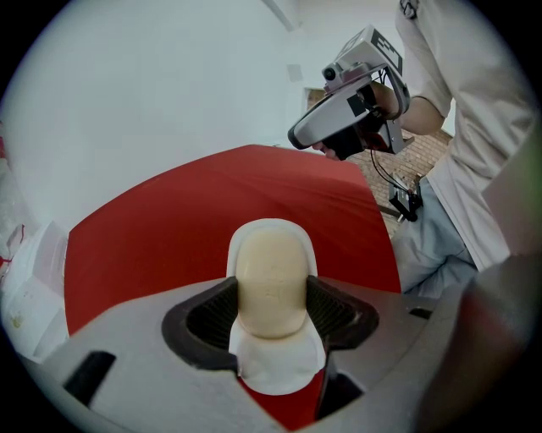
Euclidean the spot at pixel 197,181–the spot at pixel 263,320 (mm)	419
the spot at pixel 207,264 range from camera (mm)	169
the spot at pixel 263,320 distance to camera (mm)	83
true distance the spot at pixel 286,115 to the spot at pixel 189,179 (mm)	1196
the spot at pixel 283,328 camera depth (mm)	83
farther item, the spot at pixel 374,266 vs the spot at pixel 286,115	spot at pixel 286,115
